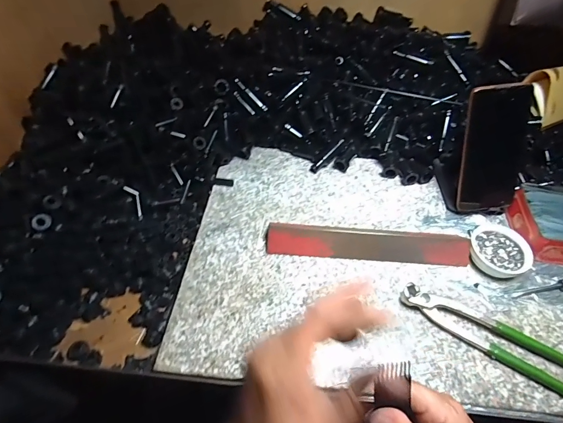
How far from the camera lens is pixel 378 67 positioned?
1.915ft

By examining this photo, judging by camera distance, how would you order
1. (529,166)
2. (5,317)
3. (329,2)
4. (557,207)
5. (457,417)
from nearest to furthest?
(457,417), (5,317), (557,207), (529,166), (329,2)

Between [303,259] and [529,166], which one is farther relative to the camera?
[529,166]

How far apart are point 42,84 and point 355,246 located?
0.496 metres

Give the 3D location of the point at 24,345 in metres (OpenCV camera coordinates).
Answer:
(-0.274, 0.143, 0.383)

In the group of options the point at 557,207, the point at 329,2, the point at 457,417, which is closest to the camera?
the point at 457,417

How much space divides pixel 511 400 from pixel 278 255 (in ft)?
0.968

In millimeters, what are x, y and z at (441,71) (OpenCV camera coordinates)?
(273, -238, 577)

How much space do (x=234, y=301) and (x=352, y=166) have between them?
29.1 centimetres

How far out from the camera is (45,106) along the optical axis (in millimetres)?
485

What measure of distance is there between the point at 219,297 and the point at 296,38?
1.494 feet

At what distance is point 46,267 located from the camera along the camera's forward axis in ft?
1.380

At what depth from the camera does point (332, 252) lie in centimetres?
44.3

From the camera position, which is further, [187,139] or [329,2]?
[329,2]

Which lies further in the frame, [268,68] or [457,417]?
[268,68]

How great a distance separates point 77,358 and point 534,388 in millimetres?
486

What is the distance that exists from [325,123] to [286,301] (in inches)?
11.74

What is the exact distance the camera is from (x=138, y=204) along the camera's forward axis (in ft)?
1.652

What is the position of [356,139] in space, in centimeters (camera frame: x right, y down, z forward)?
(12.8, -12.1, 57.9)

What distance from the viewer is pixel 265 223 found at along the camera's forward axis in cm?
47.9

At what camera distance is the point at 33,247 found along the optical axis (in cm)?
42.1

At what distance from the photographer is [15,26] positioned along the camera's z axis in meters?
0.469

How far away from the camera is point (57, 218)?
43.7cm
